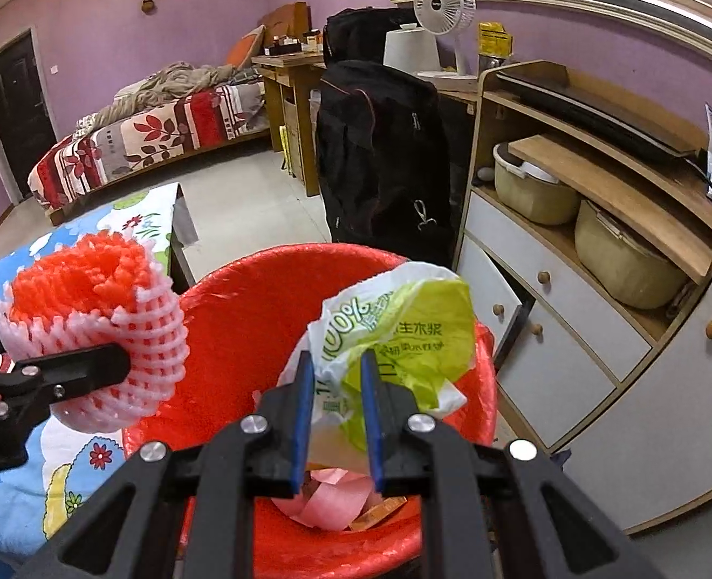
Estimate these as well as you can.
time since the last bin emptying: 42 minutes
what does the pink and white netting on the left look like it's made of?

it looks like soft plastic foam.

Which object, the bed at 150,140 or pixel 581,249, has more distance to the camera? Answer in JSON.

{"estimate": "bed at 150,140"}

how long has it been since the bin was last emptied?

it's been 42 minutes since the bin was last emptied.

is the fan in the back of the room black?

no, the fan is white.

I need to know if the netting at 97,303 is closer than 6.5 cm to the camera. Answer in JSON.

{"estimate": false}

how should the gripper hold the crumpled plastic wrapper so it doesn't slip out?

pinch it firmly between both fingers

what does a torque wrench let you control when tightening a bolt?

how much twisting force is applied

